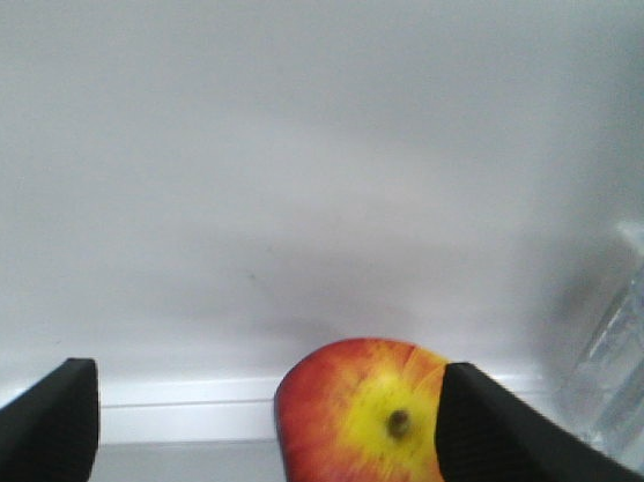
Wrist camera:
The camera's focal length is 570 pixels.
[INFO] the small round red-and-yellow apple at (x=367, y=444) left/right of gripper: Right
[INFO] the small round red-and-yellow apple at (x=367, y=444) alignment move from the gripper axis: 2.6 cm right, then 3.9 cm down
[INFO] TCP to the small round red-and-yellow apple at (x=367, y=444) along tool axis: 3.5 cm
